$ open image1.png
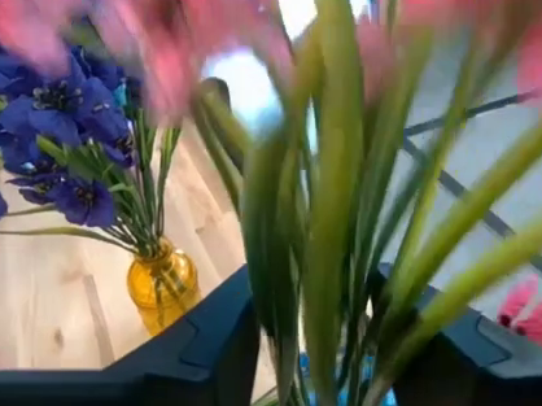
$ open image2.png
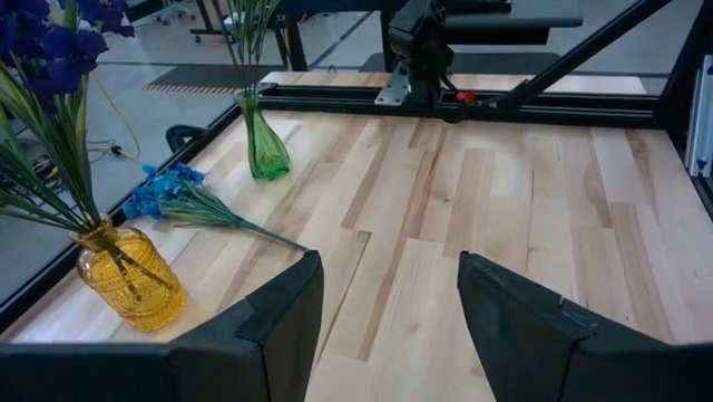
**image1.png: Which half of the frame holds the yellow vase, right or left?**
Left

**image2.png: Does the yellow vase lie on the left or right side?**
Left

